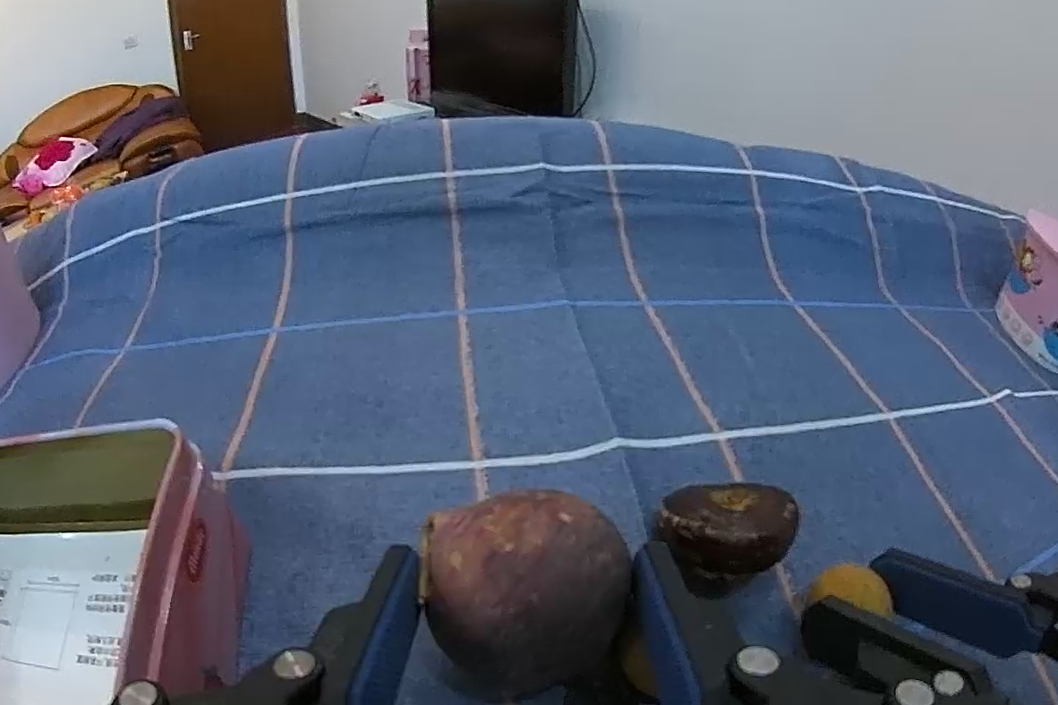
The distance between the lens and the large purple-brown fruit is 0.102m.
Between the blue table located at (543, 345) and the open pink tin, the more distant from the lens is the blue table.
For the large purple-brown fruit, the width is 0.045m.
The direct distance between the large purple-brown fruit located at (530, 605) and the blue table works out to 0.142m.
